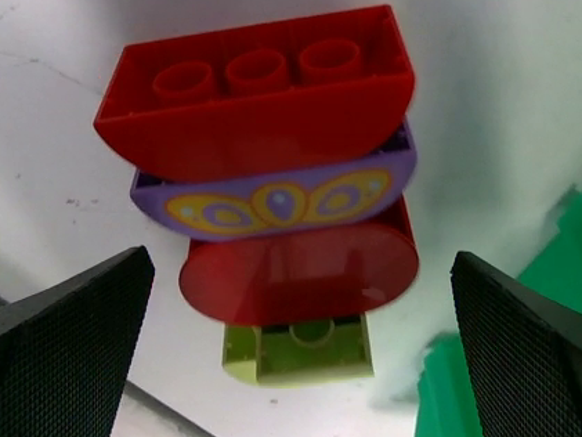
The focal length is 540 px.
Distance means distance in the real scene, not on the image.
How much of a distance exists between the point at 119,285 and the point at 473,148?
10.1 centimetres

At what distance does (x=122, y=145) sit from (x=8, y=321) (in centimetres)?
3.8

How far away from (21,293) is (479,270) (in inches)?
6.25

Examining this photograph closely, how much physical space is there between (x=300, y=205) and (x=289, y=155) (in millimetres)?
15

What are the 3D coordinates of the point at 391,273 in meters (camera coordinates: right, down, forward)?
(0.026, 0.014, 0.140)

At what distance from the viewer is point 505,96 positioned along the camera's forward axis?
0.138 metres

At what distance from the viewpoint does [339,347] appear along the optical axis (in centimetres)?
15.2

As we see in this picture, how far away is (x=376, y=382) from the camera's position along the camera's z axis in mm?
250

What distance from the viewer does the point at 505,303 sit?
0.344 ft

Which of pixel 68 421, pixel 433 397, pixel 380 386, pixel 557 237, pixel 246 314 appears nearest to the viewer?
pixel 68 421

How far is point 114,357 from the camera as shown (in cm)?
12.8

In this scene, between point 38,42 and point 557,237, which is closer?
point 38,42

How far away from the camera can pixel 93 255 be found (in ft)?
0.600

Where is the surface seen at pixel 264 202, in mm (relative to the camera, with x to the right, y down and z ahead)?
(-6, -4, 122)

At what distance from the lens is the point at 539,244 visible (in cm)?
18.1

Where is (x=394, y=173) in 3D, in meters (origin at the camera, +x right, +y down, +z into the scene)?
(0.023, -0.010, 0.116)

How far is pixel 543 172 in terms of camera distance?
0.517 ft

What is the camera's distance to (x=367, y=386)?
9.94 inches

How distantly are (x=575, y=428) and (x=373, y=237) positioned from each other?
64 millimetres

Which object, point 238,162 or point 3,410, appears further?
point 238,162

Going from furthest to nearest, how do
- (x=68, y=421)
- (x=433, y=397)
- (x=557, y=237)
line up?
(x=433, y=397) > (x=557, y=237) > (x=68, y=421)

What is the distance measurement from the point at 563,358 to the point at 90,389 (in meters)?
0.091

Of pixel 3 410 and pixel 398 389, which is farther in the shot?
pixel 398 389
